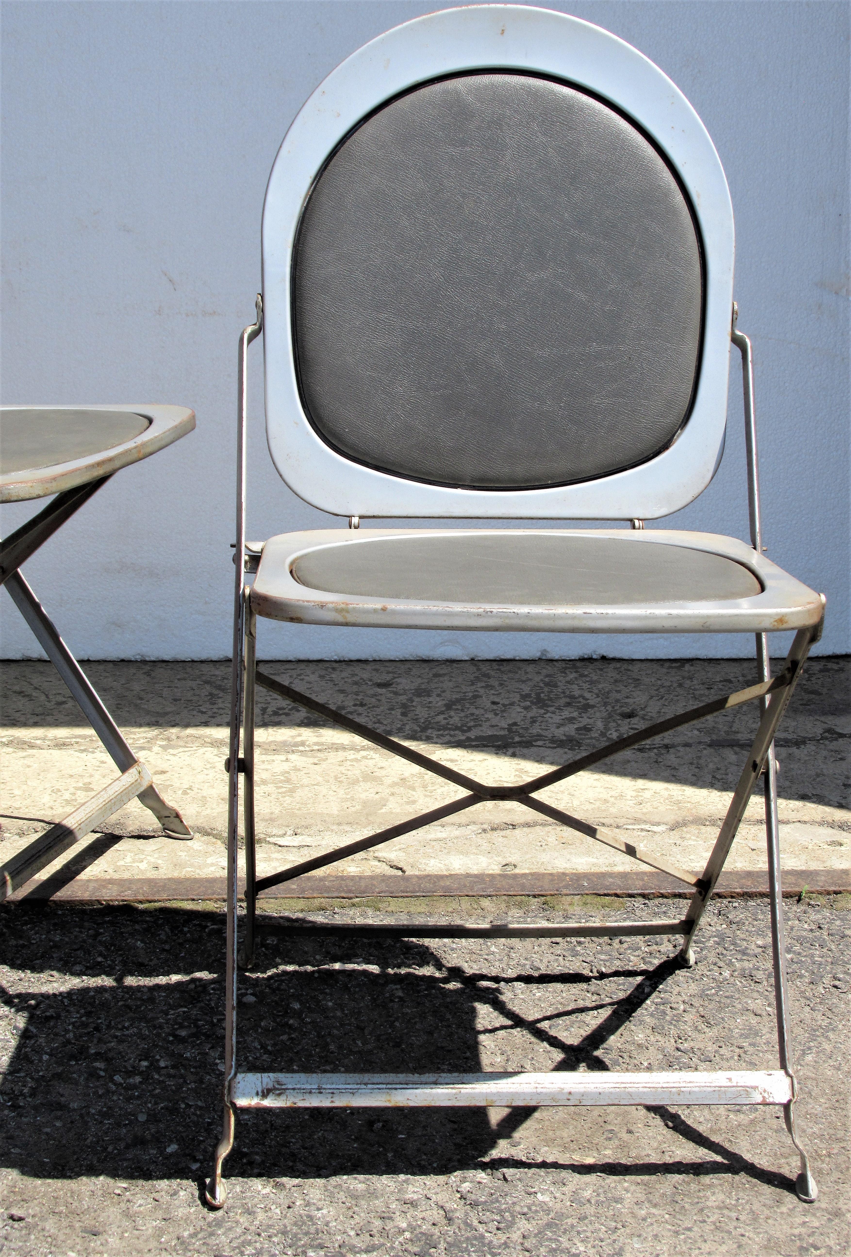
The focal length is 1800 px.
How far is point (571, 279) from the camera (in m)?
1.36
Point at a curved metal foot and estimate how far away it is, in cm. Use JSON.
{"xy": [219, 1156], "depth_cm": 118.0}
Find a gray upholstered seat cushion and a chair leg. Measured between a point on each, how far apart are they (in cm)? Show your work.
Gray upholstered seat cushion: at (522, 568), depth ~ 119.8 cm
Chair leg: at (230, 968), depth ~ 122.1 cm
Offset in the image plane ~ 33.5 cm
Depth offset = 122.1 - 119.8 = 2.3 cm
Straight-line distance = sqrt(offset in the image plane**2 + depth offset**2) = sqrt(33.5**2 + 2.3**2) = 33.6 cm
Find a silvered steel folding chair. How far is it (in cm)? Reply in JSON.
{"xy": [507, 401], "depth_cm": 137.9}
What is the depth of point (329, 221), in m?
1.34
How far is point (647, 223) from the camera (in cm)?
135.2
